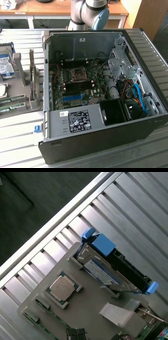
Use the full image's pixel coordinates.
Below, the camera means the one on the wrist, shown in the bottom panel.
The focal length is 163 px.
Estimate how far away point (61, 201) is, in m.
1.257
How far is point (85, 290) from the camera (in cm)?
35.8
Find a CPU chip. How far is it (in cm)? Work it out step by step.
Location: (63, 288)
Opposite edges: (53, 282), (69, 296)
Span in the image = sqrt((69 - 53)**2 + (296 - 282)**2) = 21 px
Physical span ~ 4.4 cm
Depth = focal length * physical span / span in the image = 163 * 4.4 / 21 = 34.2 cm
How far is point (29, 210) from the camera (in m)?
1.240
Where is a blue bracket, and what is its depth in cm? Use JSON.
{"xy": [103, 246], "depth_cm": 21.1}
